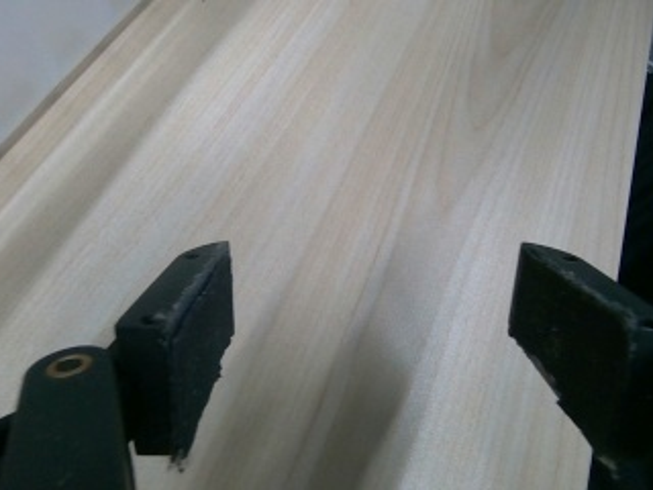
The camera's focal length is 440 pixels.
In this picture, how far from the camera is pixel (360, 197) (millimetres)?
150 mm

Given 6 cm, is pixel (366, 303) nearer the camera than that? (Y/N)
N

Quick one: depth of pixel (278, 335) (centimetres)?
12.8 cm

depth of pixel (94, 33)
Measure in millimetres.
141 mm

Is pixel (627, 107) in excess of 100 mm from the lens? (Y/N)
Y

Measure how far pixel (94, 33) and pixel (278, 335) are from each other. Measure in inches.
4.4 in

